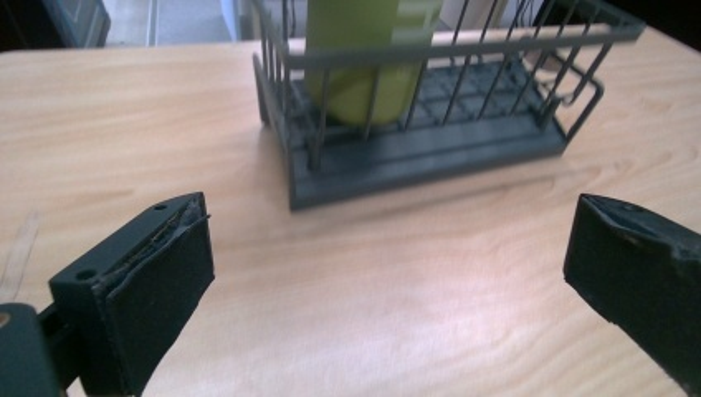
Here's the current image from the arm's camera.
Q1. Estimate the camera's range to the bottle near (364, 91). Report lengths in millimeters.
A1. 196 mm

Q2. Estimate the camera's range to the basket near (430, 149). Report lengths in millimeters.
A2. 256 mm

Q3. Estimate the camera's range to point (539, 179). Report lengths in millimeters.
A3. 275 mm

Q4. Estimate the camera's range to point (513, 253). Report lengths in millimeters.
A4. 224 mm

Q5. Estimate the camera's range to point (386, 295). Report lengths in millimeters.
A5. 196 mm

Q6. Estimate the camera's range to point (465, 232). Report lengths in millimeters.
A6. 232 mm

